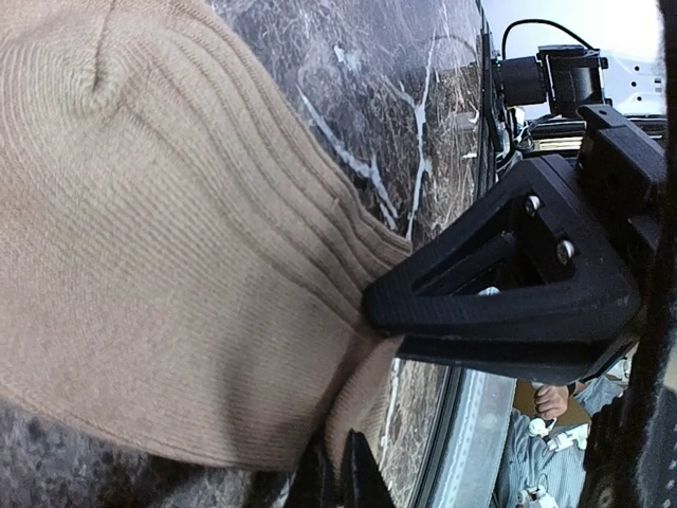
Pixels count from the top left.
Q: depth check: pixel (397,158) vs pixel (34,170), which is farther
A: pixel (397,158)
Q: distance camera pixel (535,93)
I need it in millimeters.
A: 354
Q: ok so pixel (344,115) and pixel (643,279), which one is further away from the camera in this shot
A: pixel (344,115)
